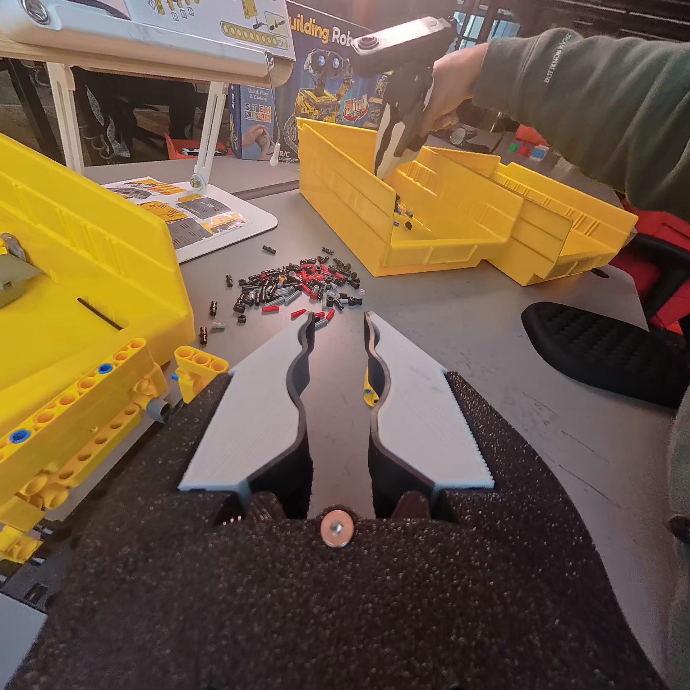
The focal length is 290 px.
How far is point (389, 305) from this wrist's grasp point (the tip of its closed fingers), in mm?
179

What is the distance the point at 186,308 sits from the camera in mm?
178

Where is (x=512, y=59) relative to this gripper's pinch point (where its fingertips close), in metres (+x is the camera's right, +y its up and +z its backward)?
(0.200, 0.327, -0.194)

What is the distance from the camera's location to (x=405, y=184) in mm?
537

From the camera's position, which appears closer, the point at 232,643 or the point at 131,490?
the point at 232,643

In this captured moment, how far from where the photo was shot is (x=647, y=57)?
285mm

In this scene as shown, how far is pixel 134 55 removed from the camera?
0.206 m

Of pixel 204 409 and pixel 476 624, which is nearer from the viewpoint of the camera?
pixel 476 624

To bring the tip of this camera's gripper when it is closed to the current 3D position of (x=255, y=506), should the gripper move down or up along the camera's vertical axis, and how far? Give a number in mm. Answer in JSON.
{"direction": "down", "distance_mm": 47}

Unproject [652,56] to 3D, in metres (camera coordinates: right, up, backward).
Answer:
(0.300, 0.281, -0.282)

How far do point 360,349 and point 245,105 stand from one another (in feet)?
1.716

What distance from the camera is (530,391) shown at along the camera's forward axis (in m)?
0.272

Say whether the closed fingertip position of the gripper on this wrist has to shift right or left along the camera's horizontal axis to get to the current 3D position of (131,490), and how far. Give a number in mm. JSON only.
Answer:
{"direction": "left", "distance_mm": 45}

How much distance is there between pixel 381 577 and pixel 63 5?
0.312 meters

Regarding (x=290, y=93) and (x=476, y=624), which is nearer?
(x=476, y=624)

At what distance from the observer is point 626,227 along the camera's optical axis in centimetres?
45.5

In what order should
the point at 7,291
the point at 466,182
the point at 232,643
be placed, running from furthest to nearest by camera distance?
the point at 466,182
the point at 7,291
the point at 232,643

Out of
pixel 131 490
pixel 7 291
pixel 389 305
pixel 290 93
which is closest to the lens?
pixel 131 490

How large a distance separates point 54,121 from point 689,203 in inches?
100.29

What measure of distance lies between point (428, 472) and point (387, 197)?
287mm

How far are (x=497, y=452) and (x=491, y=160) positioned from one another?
69.5 centimetres

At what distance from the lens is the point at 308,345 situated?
12.0 cm

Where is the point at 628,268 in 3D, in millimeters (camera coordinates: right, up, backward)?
(847, 227, -865)

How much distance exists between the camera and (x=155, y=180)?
1.371 feet

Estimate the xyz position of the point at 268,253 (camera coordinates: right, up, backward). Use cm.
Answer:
(-9.2, 11.0, -34.7)

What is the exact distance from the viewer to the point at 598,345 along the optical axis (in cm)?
31.6

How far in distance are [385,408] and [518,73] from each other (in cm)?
47.6
